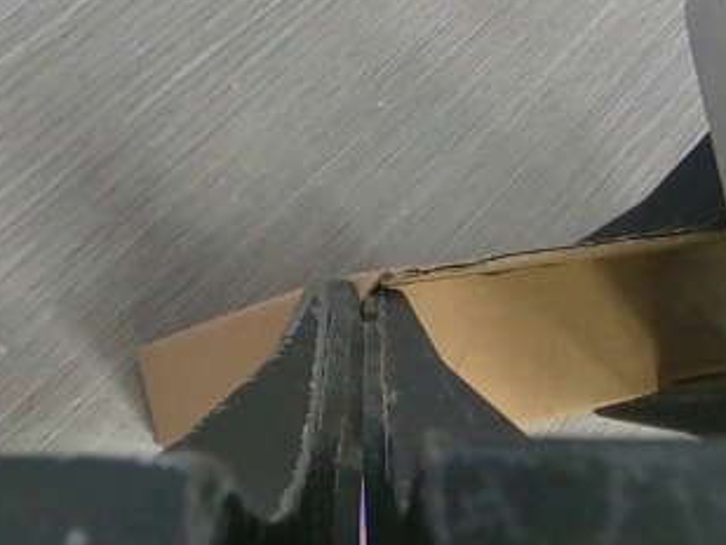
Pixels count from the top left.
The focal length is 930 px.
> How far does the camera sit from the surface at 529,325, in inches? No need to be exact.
~7 in
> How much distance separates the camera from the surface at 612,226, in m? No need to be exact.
~0.20 m
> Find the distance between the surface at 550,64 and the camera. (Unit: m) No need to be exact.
~0.35 m
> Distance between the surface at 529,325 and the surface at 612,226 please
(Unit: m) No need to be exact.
~0.04 m
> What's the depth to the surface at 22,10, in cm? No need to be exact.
~27 cm
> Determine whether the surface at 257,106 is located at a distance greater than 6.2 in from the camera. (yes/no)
Yes
